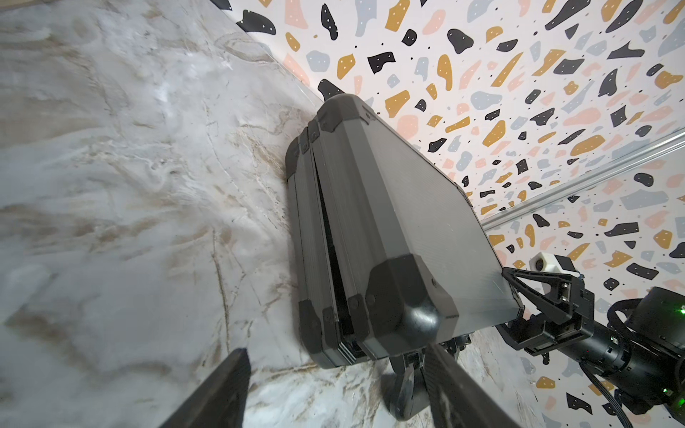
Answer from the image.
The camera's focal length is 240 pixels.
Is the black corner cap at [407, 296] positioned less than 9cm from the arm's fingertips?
yes

